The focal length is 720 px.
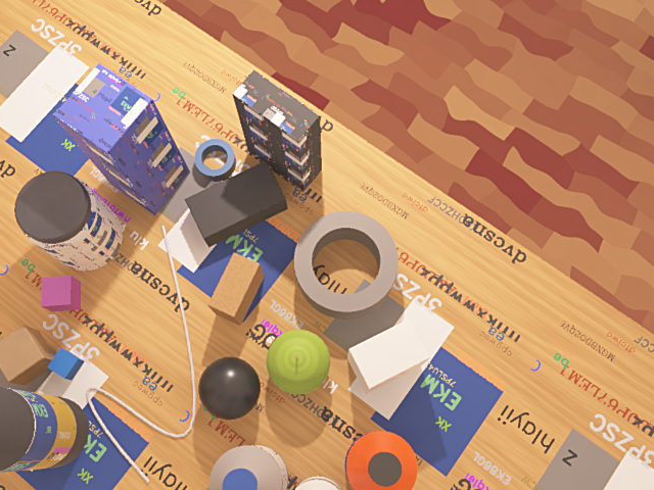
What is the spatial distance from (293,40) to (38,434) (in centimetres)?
142.8

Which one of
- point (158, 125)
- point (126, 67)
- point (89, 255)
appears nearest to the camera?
point (158, 125)

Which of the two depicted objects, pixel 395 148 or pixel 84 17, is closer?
pixel 84 17

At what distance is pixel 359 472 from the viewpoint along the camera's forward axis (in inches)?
26.24

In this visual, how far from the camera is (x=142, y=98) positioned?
68.3 cm

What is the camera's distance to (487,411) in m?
0.79

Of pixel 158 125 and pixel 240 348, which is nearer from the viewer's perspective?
pixel 158 125

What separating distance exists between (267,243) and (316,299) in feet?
0.35

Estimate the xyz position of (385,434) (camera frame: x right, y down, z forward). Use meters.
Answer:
(0.056, 0.181, 0.686)

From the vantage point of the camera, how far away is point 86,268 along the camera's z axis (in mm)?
822

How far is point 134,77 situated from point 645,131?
1372mm

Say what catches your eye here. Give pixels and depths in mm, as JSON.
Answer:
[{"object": "box", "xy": [236, 289], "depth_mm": 768}]

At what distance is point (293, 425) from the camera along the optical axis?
0.79 meters

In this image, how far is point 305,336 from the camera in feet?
2.49

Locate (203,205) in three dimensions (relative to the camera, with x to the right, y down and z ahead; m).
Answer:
(-0.141, -0.045, 0.817)

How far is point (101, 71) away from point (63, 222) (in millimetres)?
156

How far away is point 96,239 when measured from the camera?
0.77 m

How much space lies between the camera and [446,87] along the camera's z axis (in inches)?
72.28
